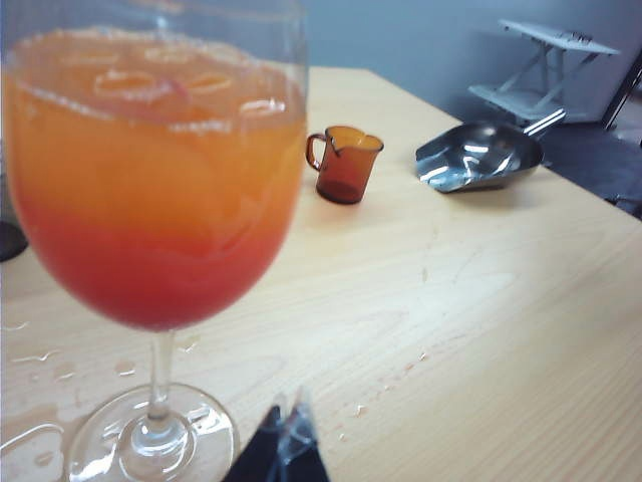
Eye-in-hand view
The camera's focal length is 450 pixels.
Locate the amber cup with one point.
[343, 164]
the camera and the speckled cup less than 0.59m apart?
Not in frame.
